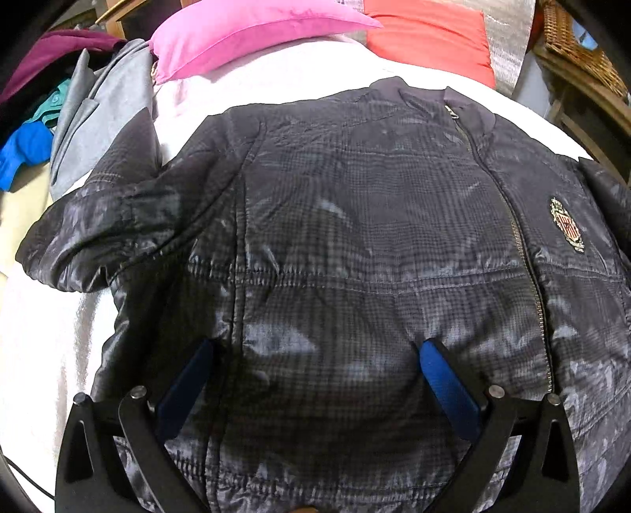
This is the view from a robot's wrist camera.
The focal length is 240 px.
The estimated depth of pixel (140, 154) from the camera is 124 mm.
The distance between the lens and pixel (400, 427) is 81 mm.
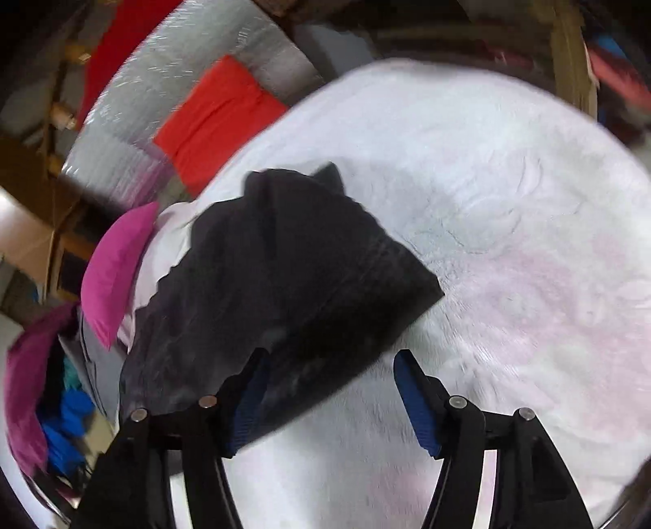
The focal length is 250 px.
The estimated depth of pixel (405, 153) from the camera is 195 mm.
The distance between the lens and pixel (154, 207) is 479 mm.
